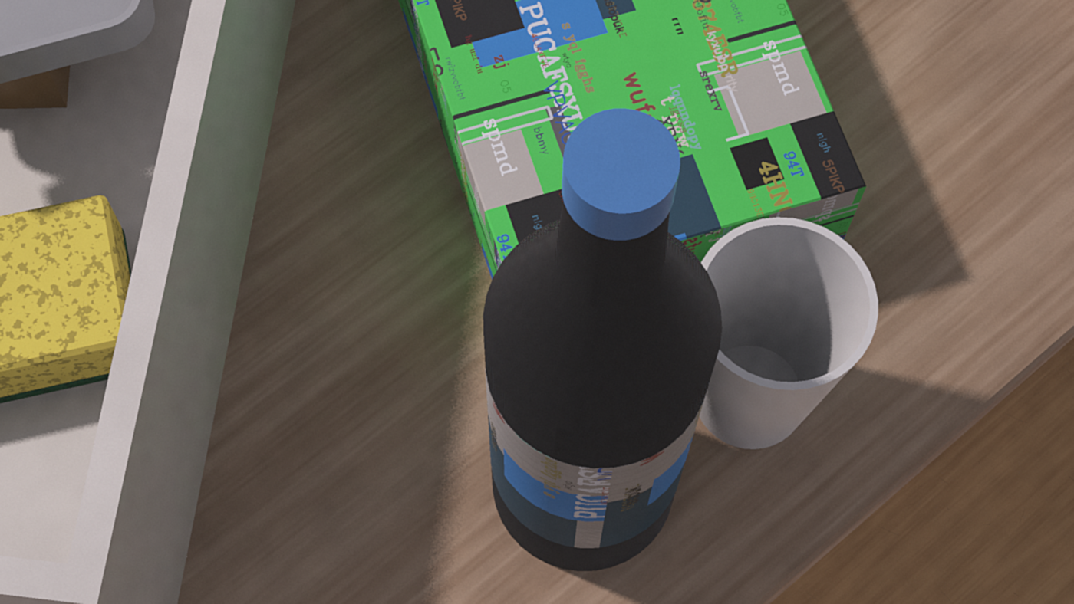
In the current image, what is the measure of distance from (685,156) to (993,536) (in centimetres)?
87.6

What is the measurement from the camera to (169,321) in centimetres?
64.1

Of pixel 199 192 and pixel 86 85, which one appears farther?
pixel 86 85

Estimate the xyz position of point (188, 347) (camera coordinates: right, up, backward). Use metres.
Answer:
(-0.135, -0.018, -0.675)

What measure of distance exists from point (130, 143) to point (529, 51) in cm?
18.7

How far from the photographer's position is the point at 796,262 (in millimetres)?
675

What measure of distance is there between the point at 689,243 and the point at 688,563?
0.131 m

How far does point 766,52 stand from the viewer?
0.736 metres

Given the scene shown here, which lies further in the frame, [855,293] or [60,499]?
[60,499]

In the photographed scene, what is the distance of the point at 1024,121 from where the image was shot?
2.592 ft

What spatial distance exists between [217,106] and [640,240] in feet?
0.890

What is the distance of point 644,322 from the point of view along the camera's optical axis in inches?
19.97

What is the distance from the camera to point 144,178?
77.3cm

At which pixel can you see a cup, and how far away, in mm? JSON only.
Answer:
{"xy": [783, 326], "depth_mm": 722}

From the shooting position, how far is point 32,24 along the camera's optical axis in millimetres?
741

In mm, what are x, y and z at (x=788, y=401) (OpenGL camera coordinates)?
(93, -37, -646)

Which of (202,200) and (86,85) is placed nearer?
(202,200)

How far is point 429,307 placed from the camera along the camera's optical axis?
754 mm
